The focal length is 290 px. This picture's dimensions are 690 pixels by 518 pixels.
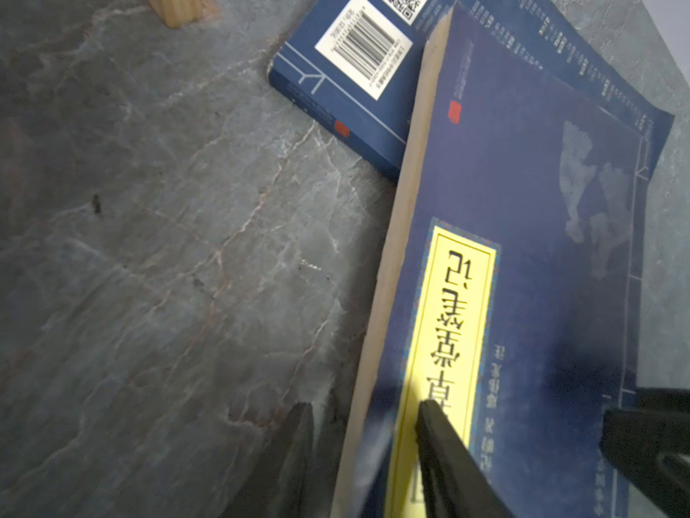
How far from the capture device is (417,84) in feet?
0.38

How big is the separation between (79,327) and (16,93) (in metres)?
0.07

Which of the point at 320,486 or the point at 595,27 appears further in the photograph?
the point at 595,27

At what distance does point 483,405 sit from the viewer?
0.336 feet

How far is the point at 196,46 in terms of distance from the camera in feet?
0.36

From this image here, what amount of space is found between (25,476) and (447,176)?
146 millimetres

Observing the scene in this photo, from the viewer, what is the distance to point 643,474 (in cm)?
8.7

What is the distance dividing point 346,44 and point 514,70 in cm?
7.2

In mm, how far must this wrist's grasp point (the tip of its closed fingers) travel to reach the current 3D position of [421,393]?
23

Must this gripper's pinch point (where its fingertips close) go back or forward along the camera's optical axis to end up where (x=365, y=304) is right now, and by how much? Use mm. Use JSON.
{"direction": "forward", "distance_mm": 18}

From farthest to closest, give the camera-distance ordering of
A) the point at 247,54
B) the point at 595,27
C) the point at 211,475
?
the point at 595,27 > the point at 247,54 > the point at 211,475

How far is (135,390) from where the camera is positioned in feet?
0.29

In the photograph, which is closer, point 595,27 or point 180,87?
point 180,87

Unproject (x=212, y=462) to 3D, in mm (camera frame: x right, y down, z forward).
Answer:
(-40, 58, 92)

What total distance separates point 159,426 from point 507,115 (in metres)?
0.16

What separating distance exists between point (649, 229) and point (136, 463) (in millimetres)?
274

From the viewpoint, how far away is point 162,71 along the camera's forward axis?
104 millimetres

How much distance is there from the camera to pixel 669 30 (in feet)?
0.71

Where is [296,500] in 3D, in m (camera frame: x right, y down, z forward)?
(-0.013, 0.061, 0.080)

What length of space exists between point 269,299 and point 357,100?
0.08 metres

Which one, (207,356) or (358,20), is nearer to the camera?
(207,356)

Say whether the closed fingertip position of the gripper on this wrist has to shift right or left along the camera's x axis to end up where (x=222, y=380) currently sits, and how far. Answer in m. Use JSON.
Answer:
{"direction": "left", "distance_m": 0.043}

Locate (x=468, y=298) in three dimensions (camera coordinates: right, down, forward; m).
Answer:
(0.045, 0.013, 0.104)

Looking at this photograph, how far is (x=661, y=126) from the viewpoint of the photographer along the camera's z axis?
159 mm

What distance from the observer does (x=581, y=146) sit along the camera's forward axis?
13.3cm

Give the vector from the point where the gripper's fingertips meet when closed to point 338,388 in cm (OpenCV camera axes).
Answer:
(-0.6, -0.6, 1.1)

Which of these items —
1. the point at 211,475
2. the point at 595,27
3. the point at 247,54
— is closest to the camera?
the point at 211,475
